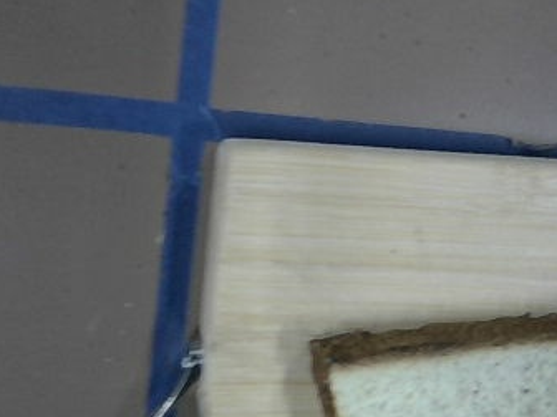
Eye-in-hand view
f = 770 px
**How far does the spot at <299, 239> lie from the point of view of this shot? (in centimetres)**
22.9 cm

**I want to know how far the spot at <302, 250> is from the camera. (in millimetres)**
230 mm

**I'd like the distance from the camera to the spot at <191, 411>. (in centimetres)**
24.7 cm

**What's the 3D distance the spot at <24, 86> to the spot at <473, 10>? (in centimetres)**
13.5 cm

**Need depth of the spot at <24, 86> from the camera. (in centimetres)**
21.6 cm

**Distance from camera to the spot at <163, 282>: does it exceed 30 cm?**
No

